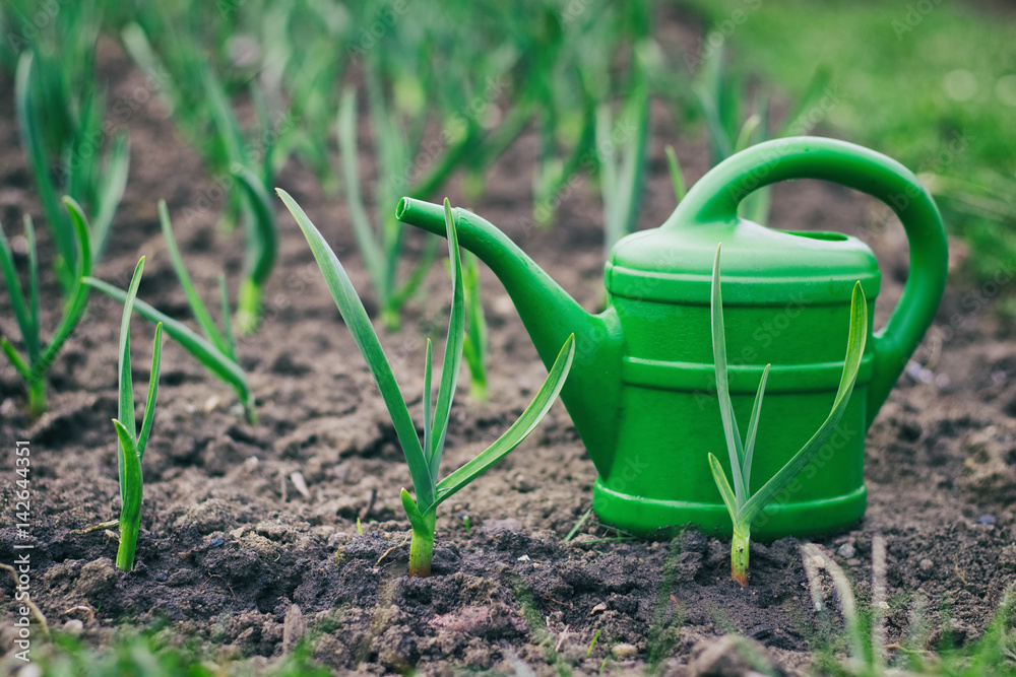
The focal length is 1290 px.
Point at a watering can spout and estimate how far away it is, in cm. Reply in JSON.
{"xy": [548, 324], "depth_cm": 74.6}
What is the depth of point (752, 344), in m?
0.730
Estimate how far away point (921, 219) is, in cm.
77.1
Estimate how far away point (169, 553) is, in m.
0.726
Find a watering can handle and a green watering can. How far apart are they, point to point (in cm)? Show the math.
Watering can handle: at (861, 179), depth ≈ 75.6 cm
Green watering can: at (766, 324), depth ≈ 72.8 cm
Offset across the image ≈ 10.5 cm
Depth offset = 75.6 - 72.8 = 2.8 cm
Straight-line distance = sqrt(offset across the image^2 + depth offset^2) = sqrt(10.5^2 + 2.8^2) = 10.9 cm
